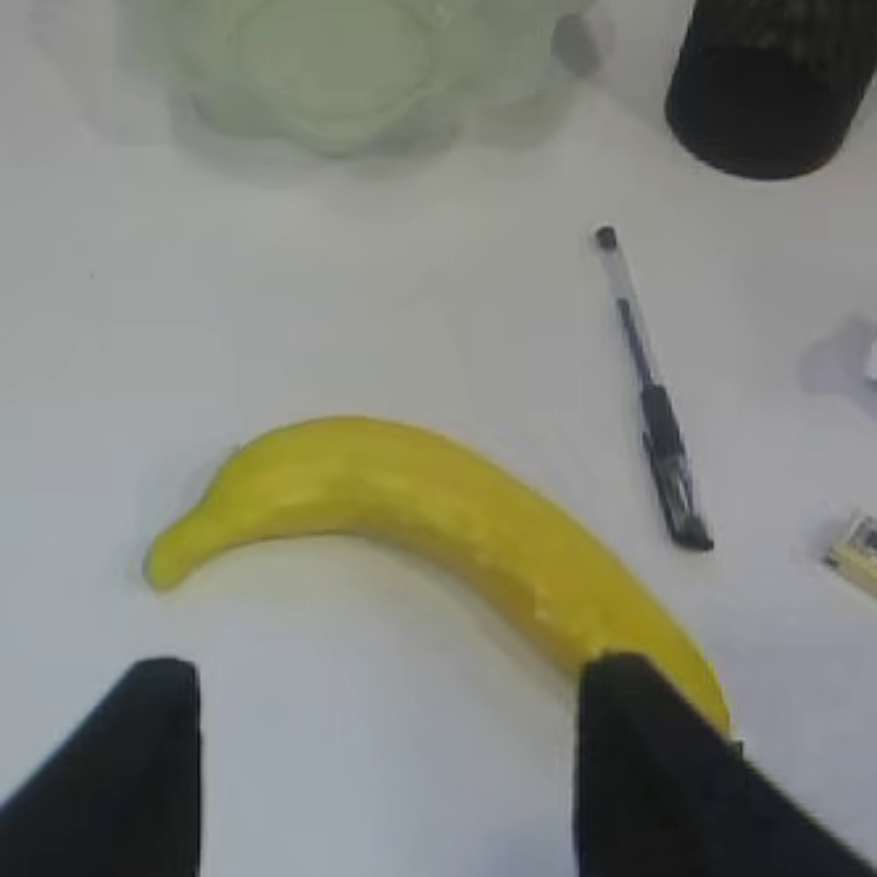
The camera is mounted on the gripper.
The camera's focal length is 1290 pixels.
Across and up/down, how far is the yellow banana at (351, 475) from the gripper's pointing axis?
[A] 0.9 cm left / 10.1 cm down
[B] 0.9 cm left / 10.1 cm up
A
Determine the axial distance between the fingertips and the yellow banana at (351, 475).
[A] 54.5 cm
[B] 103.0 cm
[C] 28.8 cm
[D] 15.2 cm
C
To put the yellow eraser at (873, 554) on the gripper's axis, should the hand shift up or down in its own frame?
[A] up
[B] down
B
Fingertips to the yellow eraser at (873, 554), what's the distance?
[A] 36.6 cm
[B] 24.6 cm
A
